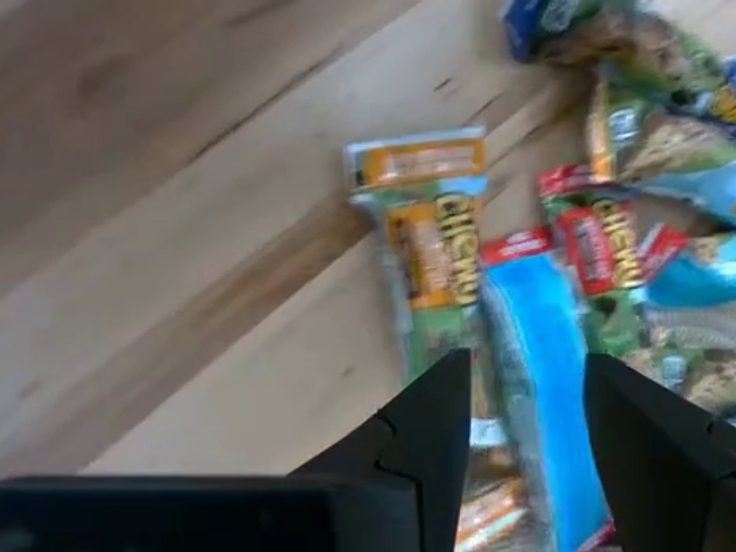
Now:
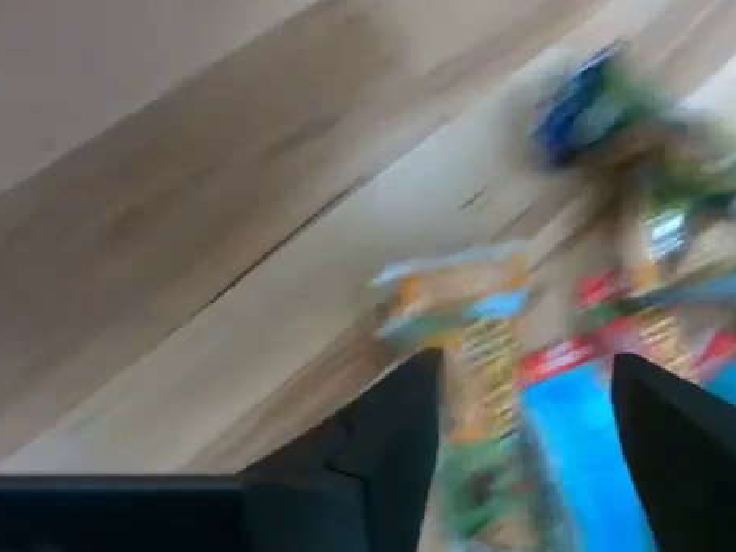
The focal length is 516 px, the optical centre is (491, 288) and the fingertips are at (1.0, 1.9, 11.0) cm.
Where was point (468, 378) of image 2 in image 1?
[431, 250]
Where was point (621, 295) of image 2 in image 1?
[580, 186]
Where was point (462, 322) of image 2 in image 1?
[427, 198]
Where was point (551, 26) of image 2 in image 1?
out of view
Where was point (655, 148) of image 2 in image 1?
[620, 41]
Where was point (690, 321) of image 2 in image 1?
[640, 216]
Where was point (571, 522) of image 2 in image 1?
[528, 392]
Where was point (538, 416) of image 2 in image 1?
[499, 295]
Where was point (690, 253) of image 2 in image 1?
[646, 149]
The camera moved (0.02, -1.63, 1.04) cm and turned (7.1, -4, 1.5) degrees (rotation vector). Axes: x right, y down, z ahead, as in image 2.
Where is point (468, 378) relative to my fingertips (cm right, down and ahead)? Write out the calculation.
Match in image 1: (431, 250)
Lens distortion: small
With the camera's turn undone = (431, 250) rotated by (-7.1, 4, -1.5) degrees = (467, 315)
Parallax in y = 315 - 378 = -63 px
Pixels from centre = 315 - 288 = 27 px
Depth = (focal length × move down - pixels from centre × move ahead) / parallax = (516 × (-1.63) - 27 × 1.04) / (-63) = (-841.08 - 28.08) / (-63) = -869.16 / (-63) = 13.8 cm
Right of the camera = (x - centre x) × depth / focal length = (468 - 491) × 13.8 / 516 = -0.6 cm
Down from the camera = (y - centre y) × depth / focal length = (378 - 288) × 13.8 / 516 = 2.4 cm
From the fingertips = (right, down, depth) - fingertips = (-0.6, 2.4, 13.8) - (1.0, 1.9, 11.0) = (-1.6, 0.5, 2.8) cm
Would closing now pinch that exact spot? no
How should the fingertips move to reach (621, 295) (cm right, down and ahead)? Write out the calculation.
Match in image 1: (580, 186)
Lens distortion: small
With the camera's turn undone = (580, 186) rotated by (-7.1, 4, -1.5) degrees = (614, 247)
Parallax in y = 247 - 295 = -48 px
Pixels from centre = 247 - 288 = -41 px
Depth = (focal length × move down - pixels from centre × move ahead) / parallax = (516 × (-1.63) - (-41) × 1.04) / (-48) = (-841.08 - (-42.64)) / (-48) = -798.44 / (-48) = 16.6 cm
Right of the camera = (x - centre x) × depth / focal length = (621 - 491) × 16.6 / 516 = 4.2 cm
Down from the camera = (y - centre y) × depth / focal length = (295 - 288) × 16.6 / 516 = 0.2 cm
From the fingertips = (right, down, depth) - fingertips = (4.2, 0.2, 16.6) - (1.0, 1.9, 11.0) = (3.2, -1.7, 5.6) cm
Would closing now pinch that exact spot? no
